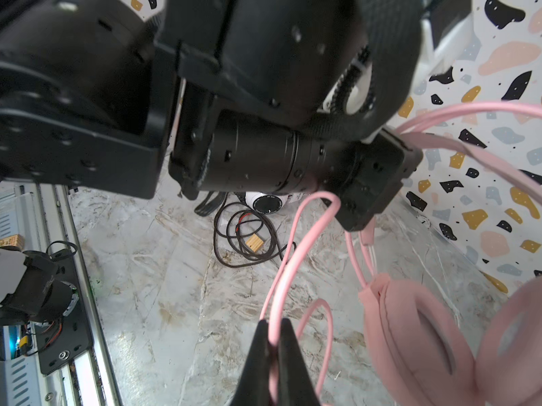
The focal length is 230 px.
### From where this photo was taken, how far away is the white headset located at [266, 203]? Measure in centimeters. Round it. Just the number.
51

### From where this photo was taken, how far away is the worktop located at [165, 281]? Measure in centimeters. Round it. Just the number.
46

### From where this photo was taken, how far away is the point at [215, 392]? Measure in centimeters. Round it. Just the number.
38

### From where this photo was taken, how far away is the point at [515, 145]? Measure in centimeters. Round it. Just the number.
41

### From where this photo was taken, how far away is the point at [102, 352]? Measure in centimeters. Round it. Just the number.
40

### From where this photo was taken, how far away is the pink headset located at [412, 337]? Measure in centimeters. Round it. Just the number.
18

